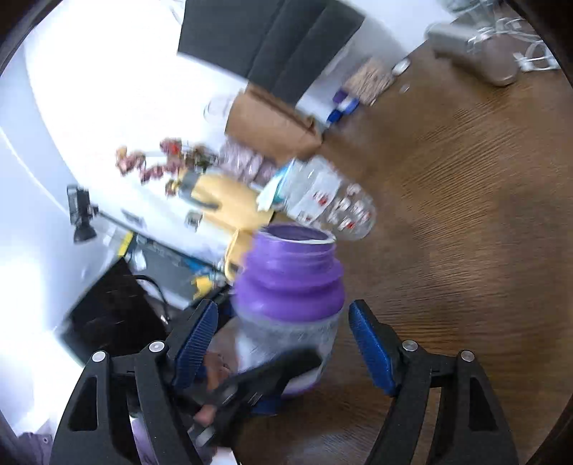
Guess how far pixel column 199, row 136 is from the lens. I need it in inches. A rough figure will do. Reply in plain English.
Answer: Relative to the camera, pixel column 199, row 136 sits at a depth of 27 inches.
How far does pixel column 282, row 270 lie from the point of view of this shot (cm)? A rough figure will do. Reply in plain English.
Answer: The depth of pixel column 282, row 270 is 11 centimetres.
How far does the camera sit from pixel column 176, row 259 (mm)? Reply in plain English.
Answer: The z-distance from the camera to pixel column 176, row 259 is 2481 millimetres.
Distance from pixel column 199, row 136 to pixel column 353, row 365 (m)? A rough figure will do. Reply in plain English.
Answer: The estimated distance from pixel column 199, row 136 to pixel column 353, row 365 is 0.81 metres.
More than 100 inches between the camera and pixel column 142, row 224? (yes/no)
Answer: no
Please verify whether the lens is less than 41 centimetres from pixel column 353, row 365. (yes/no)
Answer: yes
